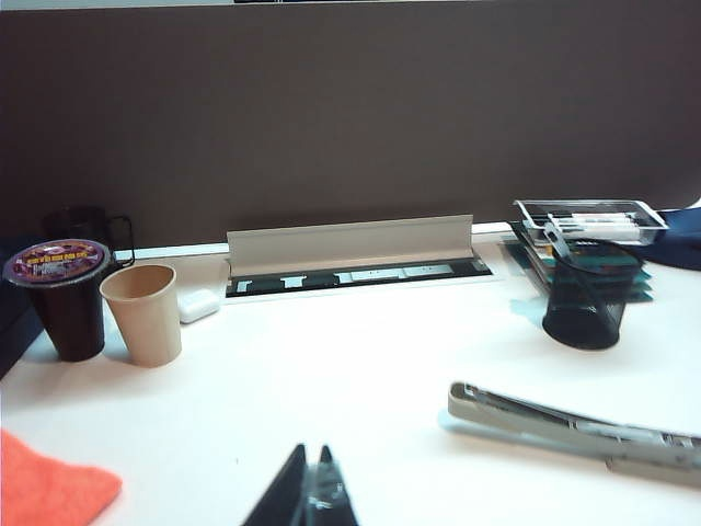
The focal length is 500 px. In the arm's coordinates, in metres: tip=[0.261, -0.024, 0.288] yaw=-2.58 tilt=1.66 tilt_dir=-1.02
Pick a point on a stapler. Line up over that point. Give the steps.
Stapler: pixel (570, 425)
Going straight down, the gripper lands: below the image
Gap right in the image ~ 0.170 m
Gap up in the image ~ 0.256 m
Image right, in the arm's axes = (cos(yaw), sin(yaw)) = (cos(-2.58), sin(-2.58)) = (-0.846, -0.533)
Image up, in the arm's axes = (-sin(yaw), cos(yaw)) = (0.533, -0.846)
Move = gap right * image right + gap up * image up = 0.170 * (-0.846, -0.533) + 0.256 * (0.533, -0.846) = (-0.007, -0.307) m
New position = tip + move = (0.261, -0.024) + (-0.007, -0.307) = (0.254, -0.331) m
Distance to move = sqrt((-0.007)**2 + (-0.307)**2) = 0.307 m
Lined up already (within 0.02 m)? 0.307 >= 0.02, so no
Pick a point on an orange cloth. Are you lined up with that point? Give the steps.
Orange cloth: pixel (49, 487)
Going straight down, the gripper lands: below the image
Gap right in the image ~ -0.243 m
Gap up in the image ~ 0.209 m
Image right, in the arm's axes = (cos(yaw), sin(yaw)) = (cos(-2.58), sin(-2.58)) = (-0.846, -0.533)
Image up, in the arm's axes = (-sin(yaw), cos(yaw)) = (0.533, -0.846)
Move = gap right * image right + gap up * image up = -0.243 * (-0.846, -0.533) + 0.209 * (0.533, -0.846) = (0.317, -0.047) m
New position = tip + move = (0.261, -0.024) + (0.317, -0.047) = (0.578, -0.071) m
Distance to move = sqrt(0.317**2 + (-0.047)**2) = 0.320 m
Lined up (within 0.02 m)? 0.320 >= 0.02, so no
